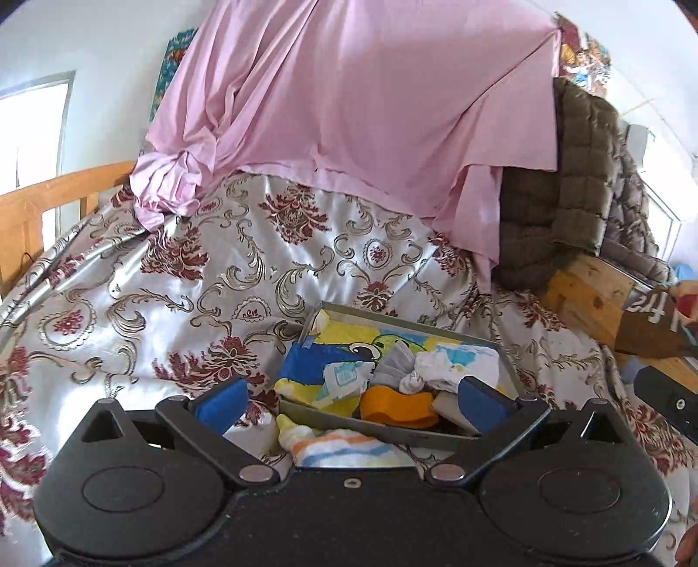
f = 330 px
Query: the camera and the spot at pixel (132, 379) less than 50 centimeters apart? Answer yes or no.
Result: yes
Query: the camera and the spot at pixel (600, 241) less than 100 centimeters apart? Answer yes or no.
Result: yes
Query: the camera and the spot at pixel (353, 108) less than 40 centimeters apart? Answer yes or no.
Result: no
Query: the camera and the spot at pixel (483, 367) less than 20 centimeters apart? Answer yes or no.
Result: no
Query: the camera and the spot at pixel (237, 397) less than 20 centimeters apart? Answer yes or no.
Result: yes
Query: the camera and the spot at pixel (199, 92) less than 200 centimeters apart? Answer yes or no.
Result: yes
